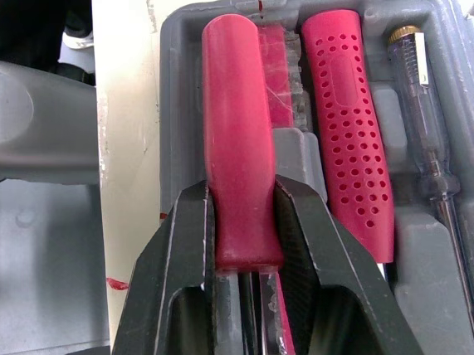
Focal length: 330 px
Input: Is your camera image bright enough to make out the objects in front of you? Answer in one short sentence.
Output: Yes, the image is bright enough to make out the objects clearly.
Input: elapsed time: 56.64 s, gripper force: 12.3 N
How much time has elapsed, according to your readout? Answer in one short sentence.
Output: The elapsed time is 56.64 s.
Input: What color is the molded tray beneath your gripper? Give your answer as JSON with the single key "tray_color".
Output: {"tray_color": "grey"}
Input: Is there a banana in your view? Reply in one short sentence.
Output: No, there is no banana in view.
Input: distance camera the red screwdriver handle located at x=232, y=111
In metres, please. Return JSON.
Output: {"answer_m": 0.095}
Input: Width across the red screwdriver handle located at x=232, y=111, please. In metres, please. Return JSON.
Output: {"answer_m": 0.020}
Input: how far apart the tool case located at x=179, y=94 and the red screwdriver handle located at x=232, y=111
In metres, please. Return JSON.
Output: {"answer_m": 0.044}
